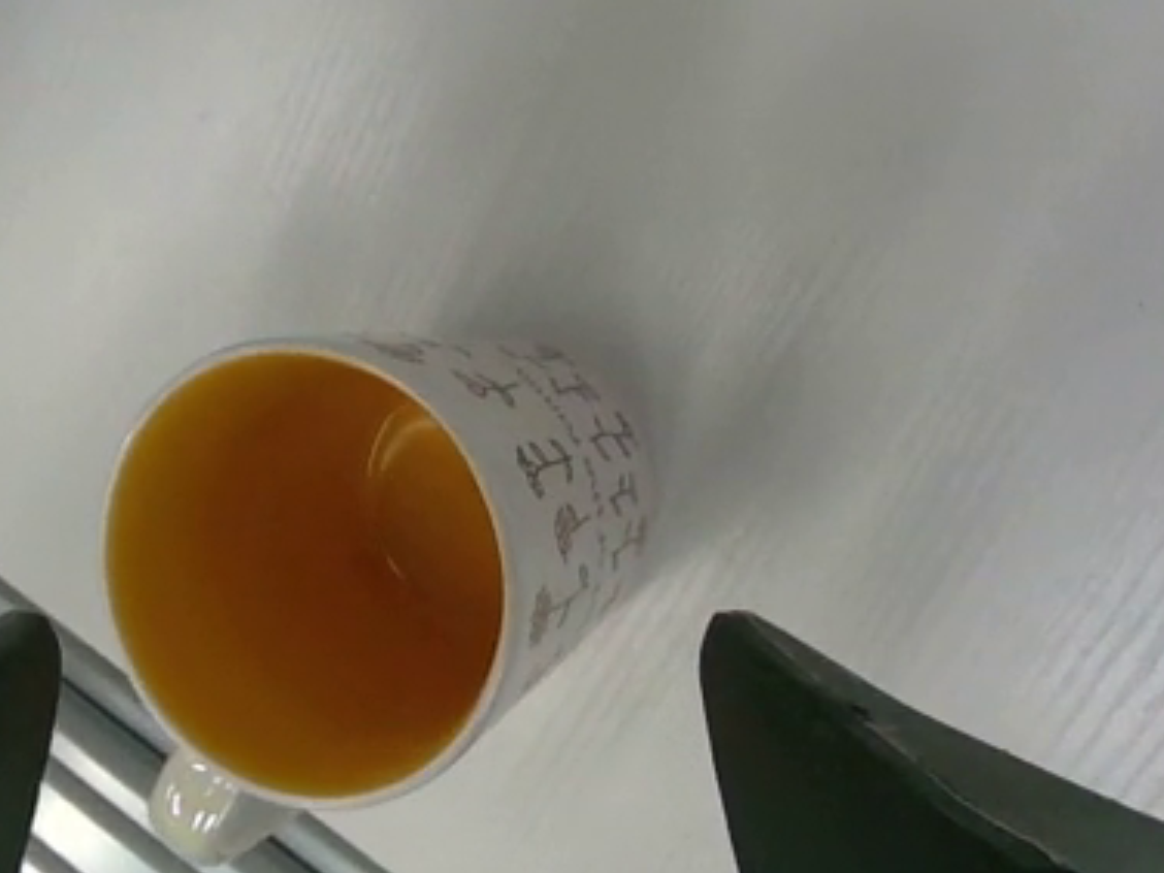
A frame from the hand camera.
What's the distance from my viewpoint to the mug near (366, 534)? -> 32.9 cm
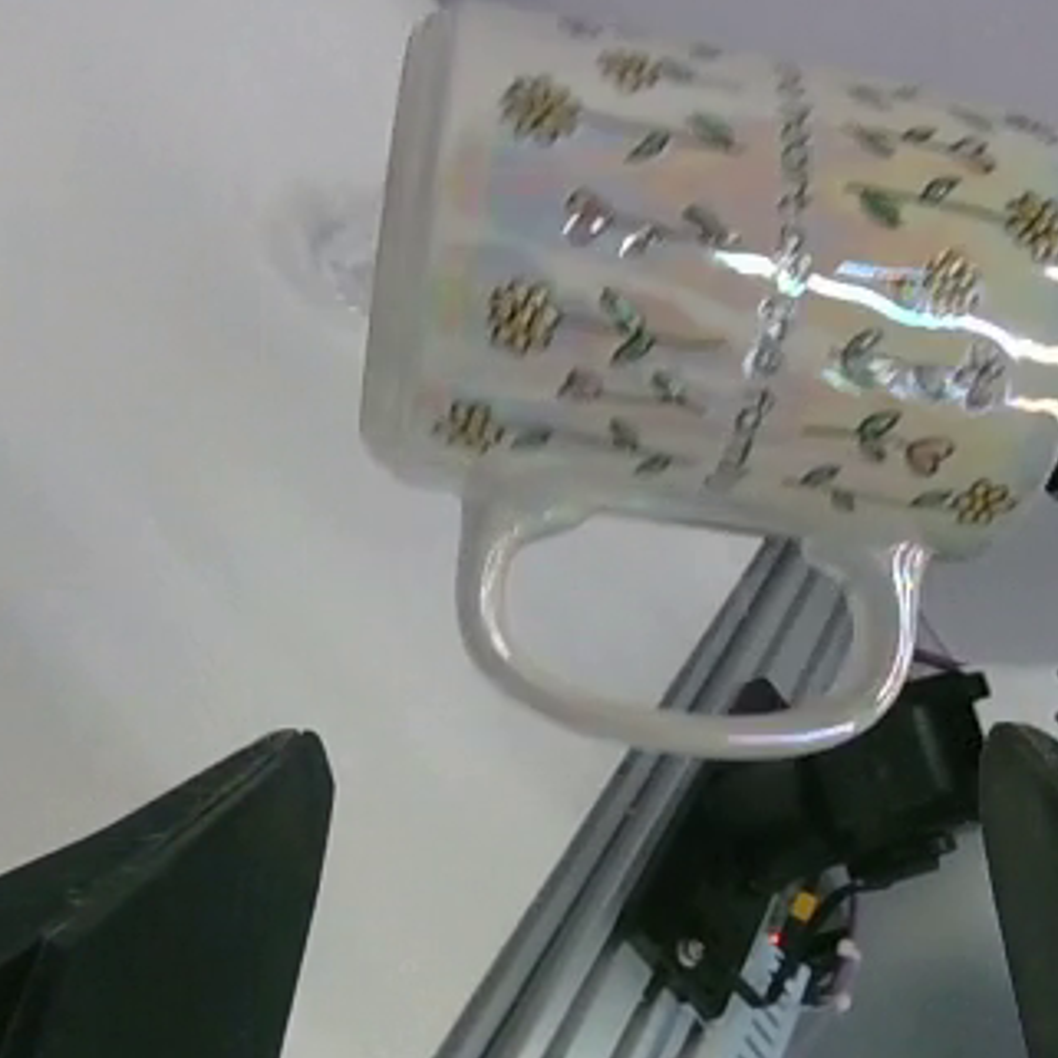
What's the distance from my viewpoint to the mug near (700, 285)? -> 20.4 cm
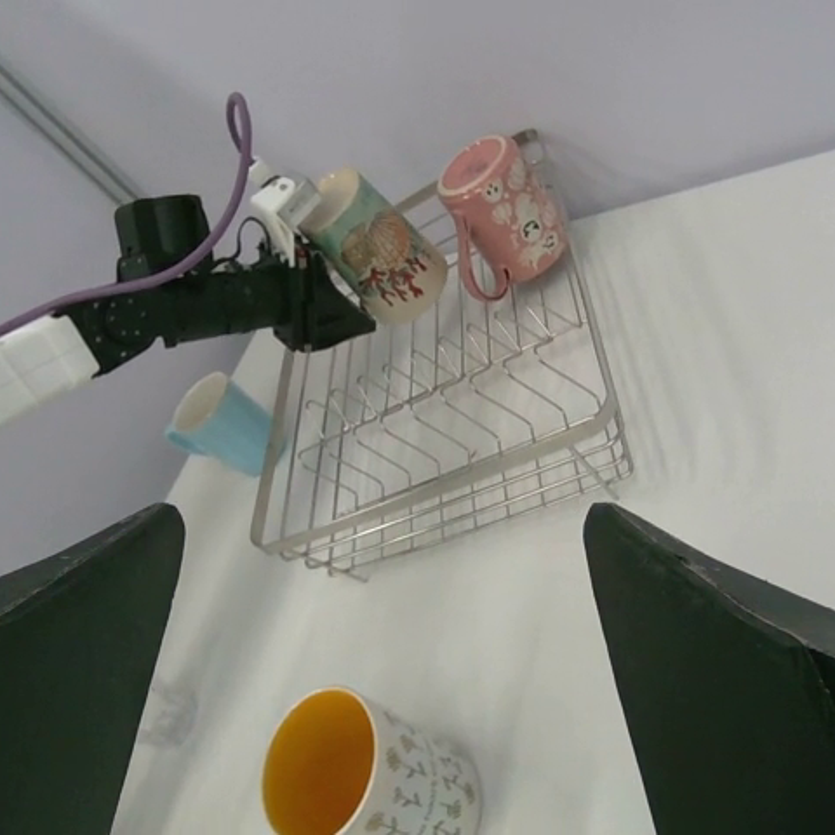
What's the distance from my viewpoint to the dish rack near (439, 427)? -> 66.5 cm
